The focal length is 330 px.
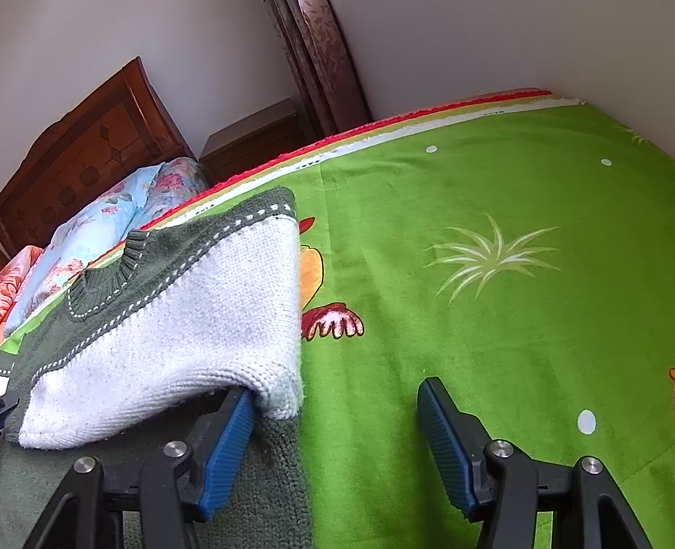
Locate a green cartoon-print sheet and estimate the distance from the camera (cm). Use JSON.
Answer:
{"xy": [499, 224], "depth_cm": 16.4}

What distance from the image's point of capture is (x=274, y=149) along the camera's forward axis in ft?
4.199

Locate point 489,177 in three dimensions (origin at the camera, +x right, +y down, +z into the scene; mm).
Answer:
(101, -66, 196)

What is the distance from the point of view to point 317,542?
86 millimetres

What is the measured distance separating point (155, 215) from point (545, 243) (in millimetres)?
1102

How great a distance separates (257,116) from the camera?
54.14 inches

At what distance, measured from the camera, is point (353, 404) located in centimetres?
12.2

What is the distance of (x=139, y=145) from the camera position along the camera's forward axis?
4.230ft

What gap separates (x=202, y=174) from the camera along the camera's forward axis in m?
1.391

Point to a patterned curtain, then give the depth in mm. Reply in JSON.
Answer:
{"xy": [307, 26], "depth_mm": 876}

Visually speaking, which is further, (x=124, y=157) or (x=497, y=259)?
(x=124, y=157)

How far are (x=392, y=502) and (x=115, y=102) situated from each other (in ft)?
5.793

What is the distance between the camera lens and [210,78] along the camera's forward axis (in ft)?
4.162

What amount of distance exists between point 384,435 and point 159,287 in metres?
0.174

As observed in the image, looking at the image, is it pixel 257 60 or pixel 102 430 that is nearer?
pixel 102 430

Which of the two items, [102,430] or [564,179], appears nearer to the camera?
[102,430]

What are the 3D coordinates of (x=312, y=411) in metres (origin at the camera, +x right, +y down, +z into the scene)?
(-0.010, 0.056, 0.125)

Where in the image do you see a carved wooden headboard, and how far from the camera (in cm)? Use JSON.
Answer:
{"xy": [83, 144], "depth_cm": 119.2}

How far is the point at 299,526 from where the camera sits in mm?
87

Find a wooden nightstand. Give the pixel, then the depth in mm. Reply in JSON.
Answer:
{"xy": [254, 138], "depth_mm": 1237}

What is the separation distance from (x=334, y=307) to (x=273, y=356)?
0.163ft
